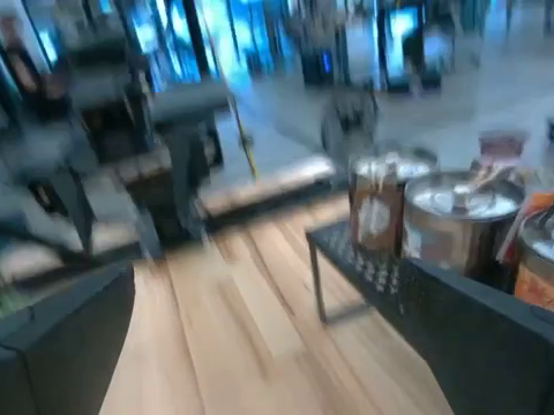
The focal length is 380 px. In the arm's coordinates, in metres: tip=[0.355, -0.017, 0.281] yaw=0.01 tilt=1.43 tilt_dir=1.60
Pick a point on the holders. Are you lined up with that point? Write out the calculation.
Holders: pixel (463, 219)
Where the gripper would land if it went straight down: below the image
Error right in the image ≈ 0.126 m
Error up in the image ≈ 0.121 m
Image right, in the arm's axes = (cos(yaw), sin(yaw)) = (cos(0.01), sin(0.01)) = (1.000, 0.010)
Image up, in the arm's axes = (-sin(yaw), cos(yaw)) = (-0.010, 1.000)
Move = error right · image right + error up · image up = 0.126 · (1.000, 0.010) + 0.121 · (-0.010, 1.000) = (0.125, 0.122) m
Goal = tip + move = (0.355, -0.017) + (0.125, 0.122) = (0.480, 0.105) m
Distance to move = √(0.125² + 0.122²) = 0.175 m
Lined up (within 0.02 m)? 0.175 ≥ 0.02, so no
